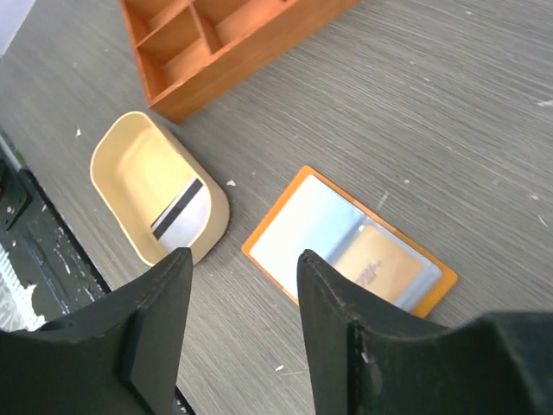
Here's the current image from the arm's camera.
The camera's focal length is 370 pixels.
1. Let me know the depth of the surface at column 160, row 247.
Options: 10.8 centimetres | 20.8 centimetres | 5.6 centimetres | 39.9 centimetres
39.9 centimetres
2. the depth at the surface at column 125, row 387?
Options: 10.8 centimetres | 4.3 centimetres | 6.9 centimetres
6.9 centimetres
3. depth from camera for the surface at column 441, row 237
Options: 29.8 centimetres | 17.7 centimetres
29.8 centimetres
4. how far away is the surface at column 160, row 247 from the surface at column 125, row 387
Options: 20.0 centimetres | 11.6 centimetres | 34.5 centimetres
34.5 centimetres
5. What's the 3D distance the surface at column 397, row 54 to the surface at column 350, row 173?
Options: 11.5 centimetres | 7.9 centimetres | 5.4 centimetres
11.5 centimetres
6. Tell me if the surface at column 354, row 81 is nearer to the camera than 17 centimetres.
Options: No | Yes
No
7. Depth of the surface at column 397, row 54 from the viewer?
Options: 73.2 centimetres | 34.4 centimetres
34.4 centimetres
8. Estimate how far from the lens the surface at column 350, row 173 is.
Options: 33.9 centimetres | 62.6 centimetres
33.9 centimetres
